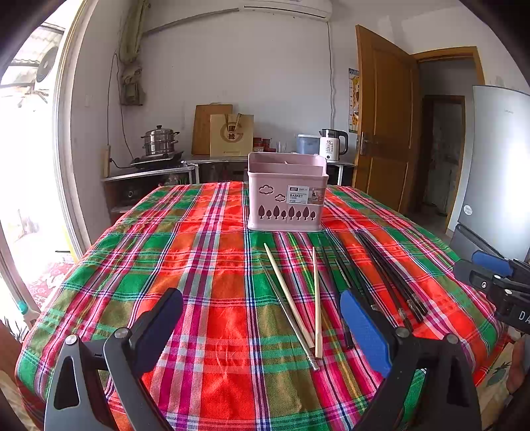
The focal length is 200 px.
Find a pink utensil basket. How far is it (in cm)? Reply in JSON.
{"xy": [286, 184], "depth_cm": 35.0}
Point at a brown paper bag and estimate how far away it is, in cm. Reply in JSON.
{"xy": [231, 130], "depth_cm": 129.8}
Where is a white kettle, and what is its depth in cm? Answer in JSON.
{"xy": [330, 141], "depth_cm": 123.9}
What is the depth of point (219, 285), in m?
0.247
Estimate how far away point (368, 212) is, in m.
0.488
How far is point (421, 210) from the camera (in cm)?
261.9
